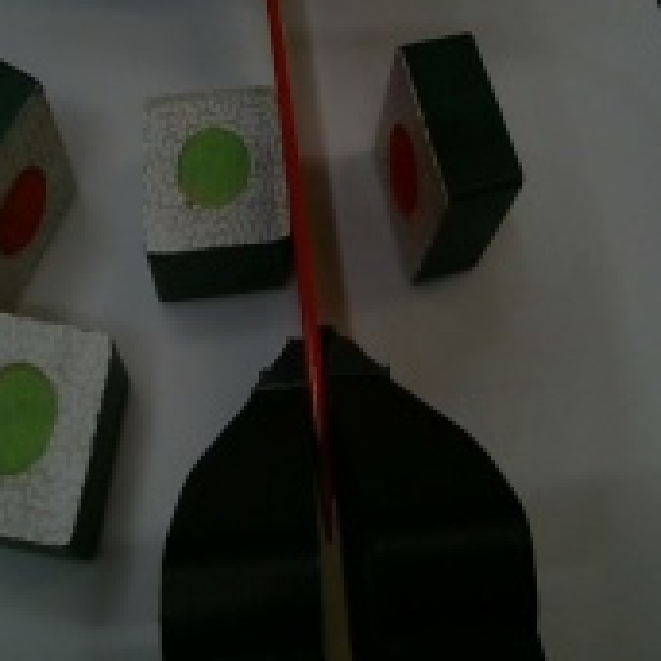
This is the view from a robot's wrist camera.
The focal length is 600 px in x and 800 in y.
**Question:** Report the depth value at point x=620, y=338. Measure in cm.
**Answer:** About 17.8 cm.

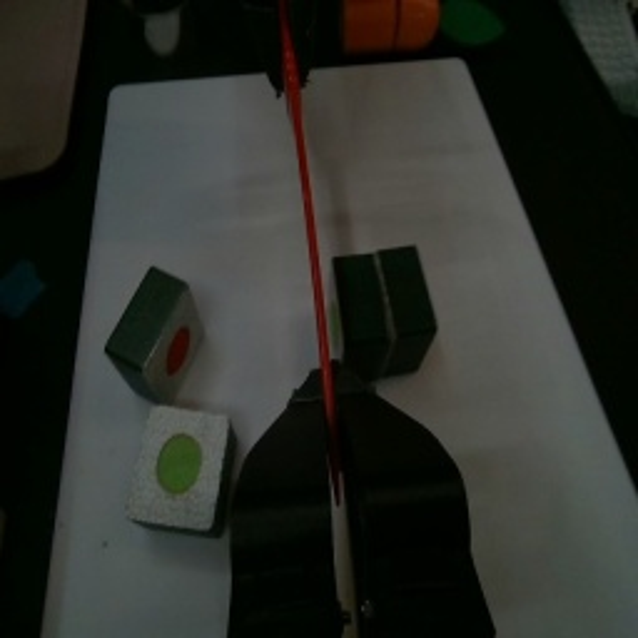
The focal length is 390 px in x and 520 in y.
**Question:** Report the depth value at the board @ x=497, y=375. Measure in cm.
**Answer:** About 21.6 cm.

